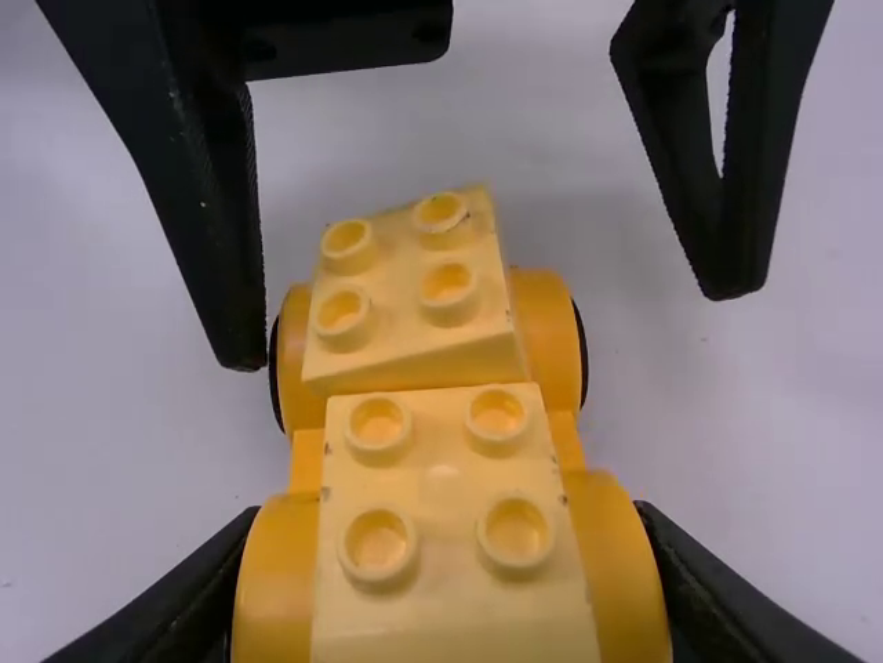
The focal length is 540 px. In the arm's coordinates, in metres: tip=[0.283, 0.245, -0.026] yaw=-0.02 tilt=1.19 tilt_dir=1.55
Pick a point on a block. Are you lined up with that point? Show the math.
Block: pixel (411, 300)
Going straight down, the gripper lands at: (447, 536)
Gap right in the picture ≈ -0.006 m
Gap up in the picture ≈ 0.026 m
Picture right, in the arm's axes = (cos(yaw), sin(yaw)) = (cos(-0.02), sin(-0.02)) = (1.000, -0.020)
Picture up, in the arm's axes = (-sin(yaw), cos(yaw)) = (0.020, 1.000)
Move = gap right × picture right + gap up × picture up = -0.006 × (1.000, -0.020) + 0.026 × (0.020, 1.000) = (-0.005, 0.026) m
Goal = tip + move = (0.283, 0.245) + (-0.005, 0.026) = (0.278, 0.271) m
Distance to move = √((-0.005)² + 0.026²) = 0.026 m
Lined up (within 0.02 m)? 0.026 ≥ 0.02, so no
